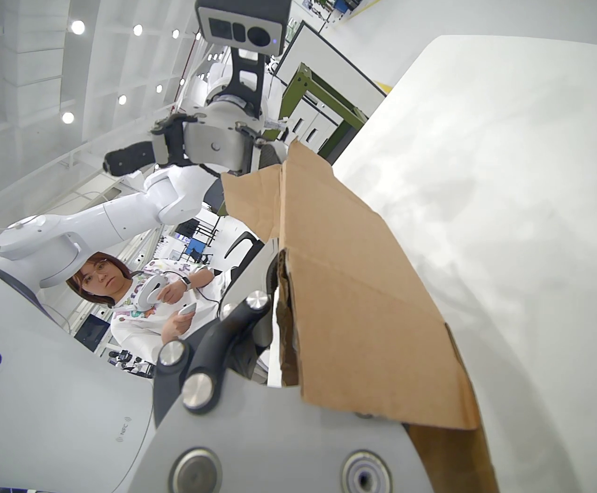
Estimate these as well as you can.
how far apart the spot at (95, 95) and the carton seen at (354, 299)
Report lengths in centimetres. ~593.1 cm
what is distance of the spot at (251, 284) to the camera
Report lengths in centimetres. ~9.3 cm
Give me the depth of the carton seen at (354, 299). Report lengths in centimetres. ~7.2 cm
